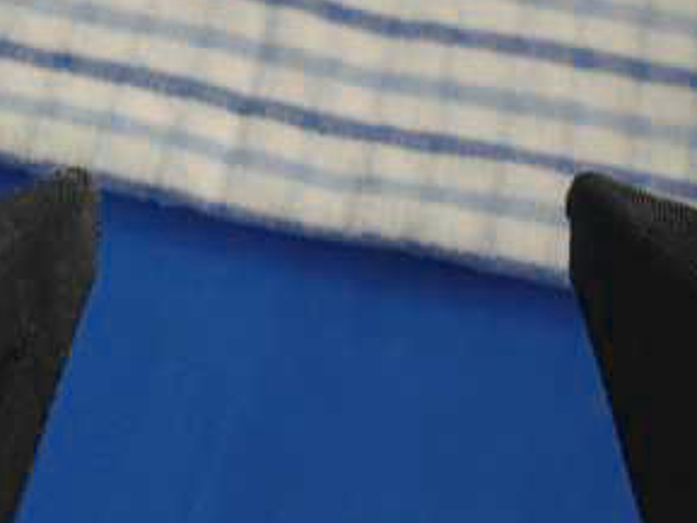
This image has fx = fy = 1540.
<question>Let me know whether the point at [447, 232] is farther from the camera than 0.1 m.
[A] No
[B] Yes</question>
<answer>[B]</answer>
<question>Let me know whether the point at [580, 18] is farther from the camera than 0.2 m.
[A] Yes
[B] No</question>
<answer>[A]</answer>
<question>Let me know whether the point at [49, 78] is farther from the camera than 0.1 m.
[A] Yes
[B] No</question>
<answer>[A]</answer>
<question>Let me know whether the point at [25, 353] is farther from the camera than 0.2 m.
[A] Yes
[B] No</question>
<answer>[B]</answer>
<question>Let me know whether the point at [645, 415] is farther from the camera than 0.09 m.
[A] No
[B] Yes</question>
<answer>[B]</answer>
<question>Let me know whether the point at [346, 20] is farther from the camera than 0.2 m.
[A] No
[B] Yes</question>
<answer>[B]</answer>
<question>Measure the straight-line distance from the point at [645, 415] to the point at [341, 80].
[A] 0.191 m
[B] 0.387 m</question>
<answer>[A]</answer>
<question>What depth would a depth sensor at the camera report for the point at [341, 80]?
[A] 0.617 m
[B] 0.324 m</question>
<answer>[B]</answer>
